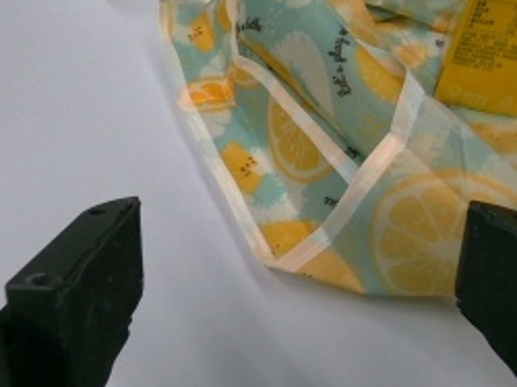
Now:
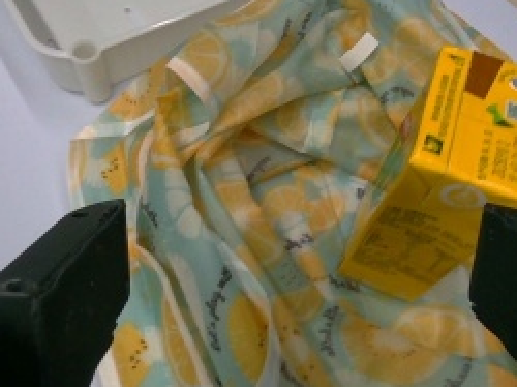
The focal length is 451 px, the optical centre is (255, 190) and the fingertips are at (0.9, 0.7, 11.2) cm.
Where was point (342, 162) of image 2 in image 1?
[417, 15]
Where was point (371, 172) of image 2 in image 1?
[446, 24]
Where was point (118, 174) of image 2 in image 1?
[203, 38]
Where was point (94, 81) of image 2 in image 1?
out of view
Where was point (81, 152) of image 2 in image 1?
[169, 14]
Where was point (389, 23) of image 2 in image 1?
out of view
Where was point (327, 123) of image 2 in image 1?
out of view
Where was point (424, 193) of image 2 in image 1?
out of view
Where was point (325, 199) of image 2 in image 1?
[407, 46]
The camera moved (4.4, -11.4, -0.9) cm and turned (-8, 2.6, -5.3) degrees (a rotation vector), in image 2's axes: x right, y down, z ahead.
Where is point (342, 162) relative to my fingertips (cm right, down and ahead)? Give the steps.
In image 1: (417, 15)
Lens distortion: small
Without the rotation = (417, 15) rotated by (8, -2.6, 5.3) degrees = (423, -42)
Disparity in y = -42 - 162 = -204 px
Pixels from centre = -42 - 190 = -232 px
Depth = (focal length * move down - pixels from centre * move ahead) / disparity = (451 * (-11.4) - (-232) * (-0.9)) / (-204) = (-5141.4 - 208.8) / (-204) = -5350.2 / (-204) = 26.2 cm
Right of the camera = (x - centre x) * depth / focal length = (342 - 255) * 26.2 / 451 = 5.1 cm
Down from the camera = (y - centre y) * depth / focal length = (162 - 190) * 26.2 / 451 = -1.6 cm
Offset = (right, down, depth) - fingertips = (5.1, -1.6, 26.2) - (0.9, 0.7, 11.2) = (4.2, -2.3, 15.0) cm
Between the fingers? no
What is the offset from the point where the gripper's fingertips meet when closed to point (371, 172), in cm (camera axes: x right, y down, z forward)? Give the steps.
In image 1: (446, 24)
Lens distortion: small
Without the rotation = (446, 24) rotated by (8, -2.6, 5.3) degrees = (451, -29)
Disparity in y = -29 - 172 = -201 px
Pixels from centre = -29 - 190 = -219 px
Depth = (focal length * move down - pixels from centre * move ahead) / disparity = (451 * (-11.4) - (-219) * (-0.9)) / (-201) = (-5141.4 - 197.1) / (-201) = -5338.5 / (-201) = 26.6 cm
Right of the camera = (x - centre x) * depth / focal length = (371 - 255) * 26.6 / 451 = 6.8 cm
Down from the camera = (y - centre y) * depth / focal length = (172 - 190) * 26.6 / 451 = -1.1 cm
Offset = (right, down, depth) - fingertips = (6.8, -1.1, 26.6) - (0.9, 0.7, 11.2) = (5.9, -1.8, 15.4) cm
Between the fingers? no
